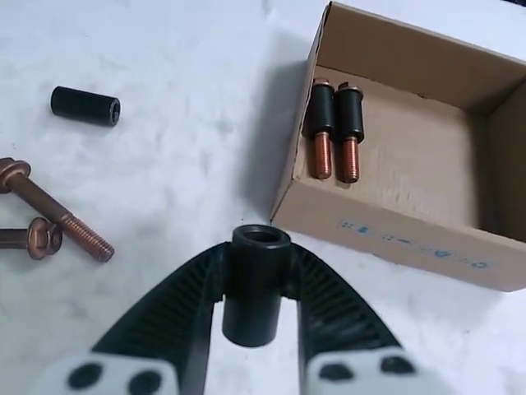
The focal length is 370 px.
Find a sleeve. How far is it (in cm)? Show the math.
Location: (252, 299)
Opposite edges: (226, 282), (282, 290)
Span in the image = sqrt((282 - 226)^2 + (290 - 282)^2) = 57 px
Actual span ≈ 1.9 cm
Distance from the camera = focal length * actual span / span in the image = 370 * 1.9 / 57 = 12.3 cm
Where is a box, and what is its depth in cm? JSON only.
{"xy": [386, 235], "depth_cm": 19.5}
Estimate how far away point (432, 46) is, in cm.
25.0
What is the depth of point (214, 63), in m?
0.261
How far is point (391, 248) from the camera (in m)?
0.206
